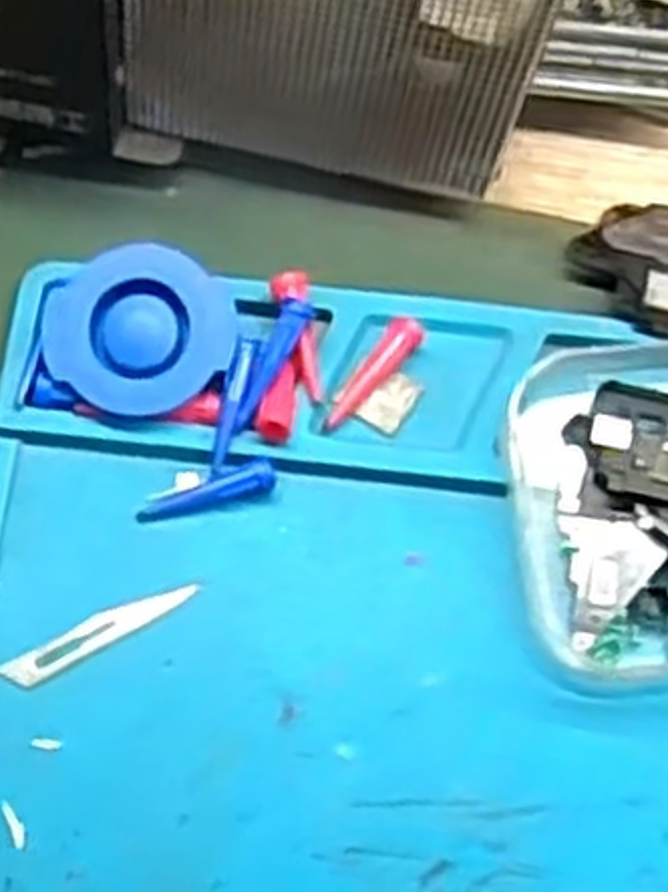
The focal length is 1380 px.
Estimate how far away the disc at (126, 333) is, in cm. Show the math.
Edges: (37, 330), (239, 330)
Real size ≈ 4.0 cm
Size in pixels = 239 − 37 = 202 px
Depth = focal length × real size ÷ size in pixels = 1380 × 4.0 ÷ 202 = 27.3 cm
